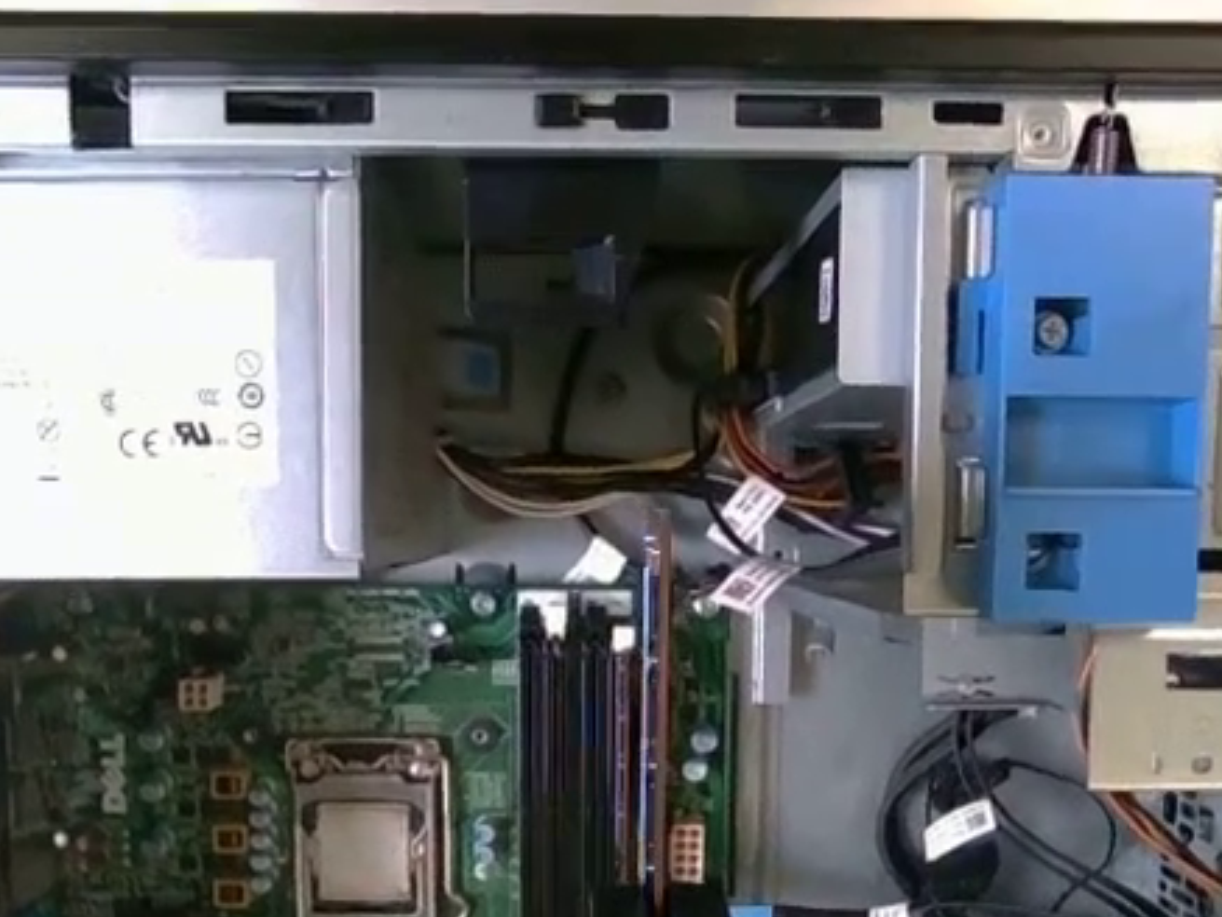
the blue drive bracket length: 81 millimetres
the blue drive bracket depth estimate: 203 millimetres
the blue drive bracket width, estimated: 42 millimetres
